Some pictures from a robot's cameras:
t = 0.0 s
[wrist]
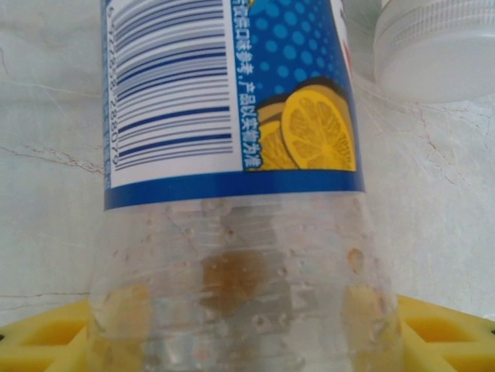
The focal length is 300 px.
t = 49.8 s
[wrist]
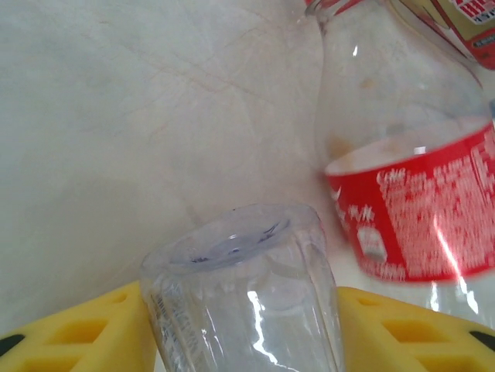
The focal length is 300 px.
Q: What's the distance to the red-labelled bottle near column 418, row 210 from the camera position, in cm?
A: 10.0 cm
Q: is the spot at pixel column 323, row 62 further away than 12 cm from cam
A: yep
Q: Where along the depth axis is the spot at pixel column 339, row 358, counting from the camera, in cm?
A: 9.1 cm
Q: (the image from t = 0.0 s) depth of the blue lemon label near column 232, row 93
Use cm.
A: 5.8 cm
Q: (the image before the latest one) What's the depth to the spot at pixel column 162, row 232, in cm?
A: 5.7 cm
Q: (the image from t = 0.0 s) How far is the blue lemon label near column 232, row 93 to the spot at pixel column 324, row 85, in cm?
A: 2.0 cm
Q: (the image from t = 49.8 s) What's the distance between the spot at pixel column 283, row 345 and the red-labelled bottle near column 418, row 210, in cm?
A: 6.1 cm
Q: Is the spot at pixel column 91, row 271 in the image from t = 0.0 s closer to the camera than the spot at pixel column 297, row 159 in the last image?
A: yep
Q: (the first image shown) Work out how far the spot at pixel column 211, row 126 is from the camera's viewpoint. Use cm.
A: 5.7 cm
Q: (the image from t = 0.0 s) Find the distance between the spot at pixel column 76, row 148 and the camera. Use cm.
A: 9.7 cm
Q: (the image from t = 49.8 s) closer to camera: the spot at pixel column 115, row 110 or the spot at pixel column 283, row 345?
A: the spot at pixel column 283, row 345
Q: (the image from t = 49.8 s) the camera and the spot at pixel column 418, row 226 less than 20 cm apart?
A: yep
